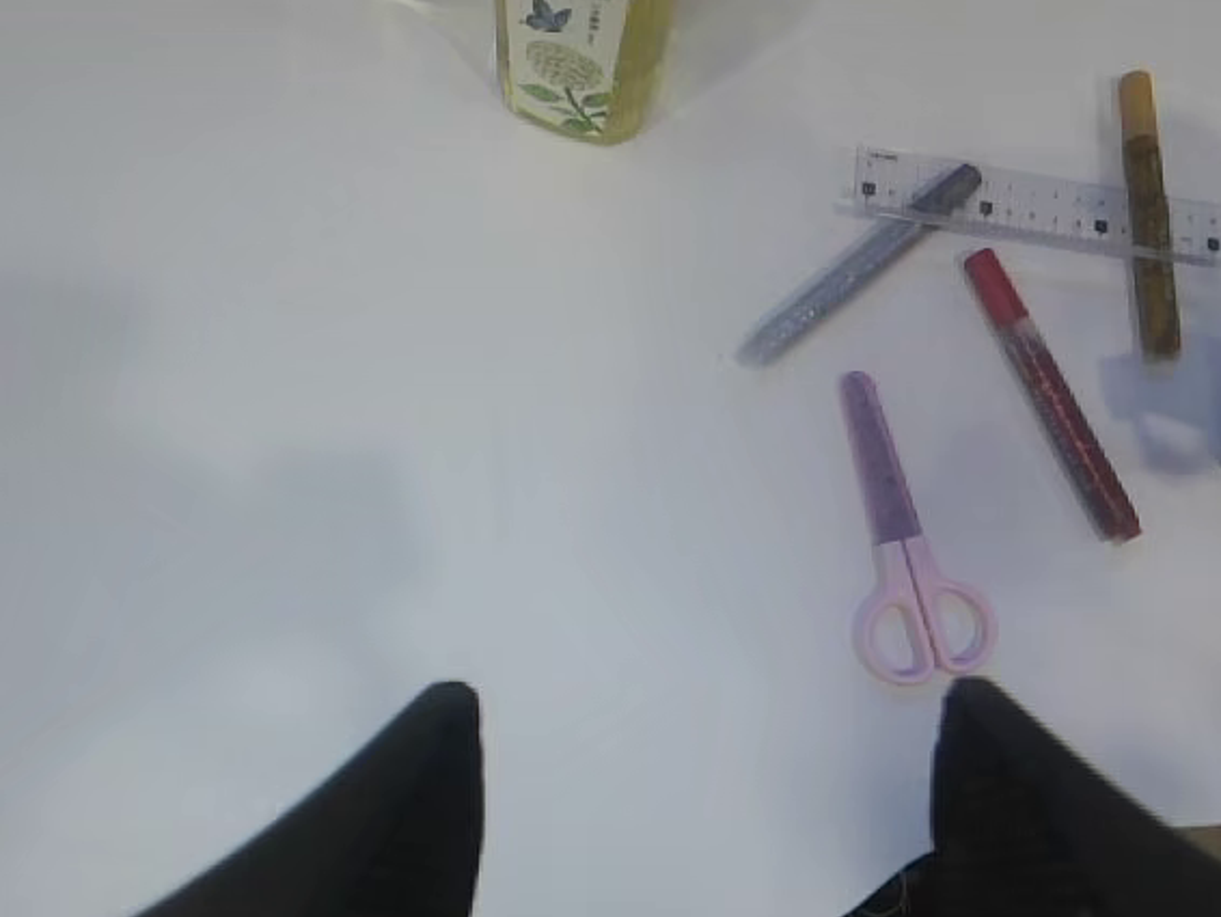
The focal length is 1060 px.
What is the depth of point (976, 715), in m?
0.107
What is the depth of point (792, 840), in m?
0.381
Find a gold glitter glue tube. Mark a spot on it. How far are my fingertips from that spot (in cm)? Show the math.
Where the fingertips would meet: at (711, 752), depth ≈ 12.0 cm
Gold glitter glue tube: at (1146, 206), depth ≈ 44.7 cm
Ahead = object depth - fingertip depth = 44.7 - 12.0 = 32.7 cm
Right of the fingertips ≈ 18.8 cm
Down from the fingertips ≈ -14.4 cm
Straight-line distance = √(ahead² + right² + down²) = √(32.7² + 18.8² + (-14.4)²) = 40.4 cm
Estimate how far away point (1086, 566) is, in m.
0.420
